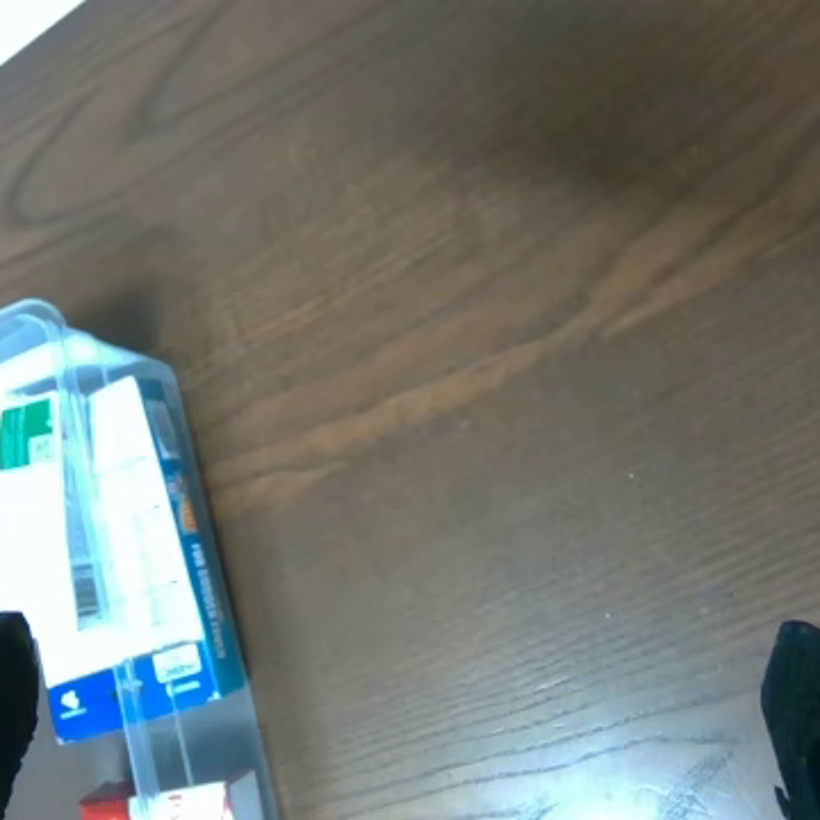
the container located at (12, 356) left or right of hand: left
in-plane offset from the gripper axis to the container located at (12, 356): left: 0.20 meters and down: 0.06 meters
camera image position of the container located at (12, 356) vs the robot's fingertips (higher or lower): higher
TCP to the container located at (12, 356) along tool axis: 0.28 meters
